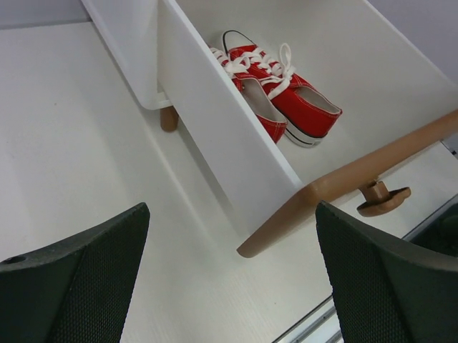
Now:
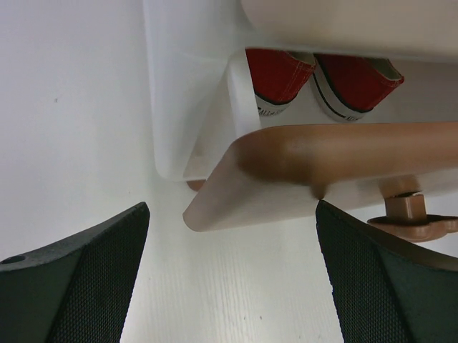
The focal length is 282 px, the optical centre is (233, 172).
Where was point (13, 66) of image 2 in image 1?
[19, 91]
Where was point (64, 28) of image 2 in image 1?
[44, 63]
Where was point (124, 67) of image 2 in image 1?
[94, 75]
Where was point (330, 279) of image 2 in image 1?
on the gripper
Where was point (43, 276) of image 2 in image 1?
on the gripper
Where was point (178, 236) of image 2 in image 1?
[168, 160]
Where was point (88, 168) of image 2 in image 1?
[92, 136]
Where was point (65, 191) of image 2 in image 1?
[81, 153]
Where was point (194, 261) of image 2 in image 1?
[184, 172]
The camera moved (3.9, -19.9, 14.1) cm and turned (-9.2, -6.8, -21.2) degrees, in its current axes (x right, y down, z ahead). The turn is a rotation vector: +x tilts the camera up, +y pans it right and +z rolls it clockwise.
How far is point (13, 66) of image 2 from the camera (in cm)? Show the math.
Same point in image 1: (19, 91)
Lens distortion: small
Corrected for the turn = (19, 91) rotated by (9.2, 6.8, 21.2) degrees = (103, -20)
Shift in x = 103 - 13 = 90 px
Pixels from centre = 103 - 233 = -130 px
Depth = (focal length * move right - pixels from centre * move ahead) / shift = (282 * 3.9 - (-130) * 14.1) / 90 = (1099.8 - (-1833)) / 90 = 2932.8 / 90 = 32.6 cm
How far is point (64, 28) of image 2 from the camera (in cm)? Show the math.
Same point in image 1: (44, 63)
Lens distortion: small
Corrected for the turn = (44, 63) rotated by (9.2, 6.8, 21.2) degrees = (134, -42)
Shift in x = 134 - 64 = 70 px
Pixels from centre = 134 - 233 = -99 px
Depth = (focal length * move right - pixels from centre * move ahead) / shift = (282 * 3.9 - (-99) * 14.1) / 70 = (1099.8 - (-1395.9)) / 70 = 2495.7 / 70 = 35.7 cm
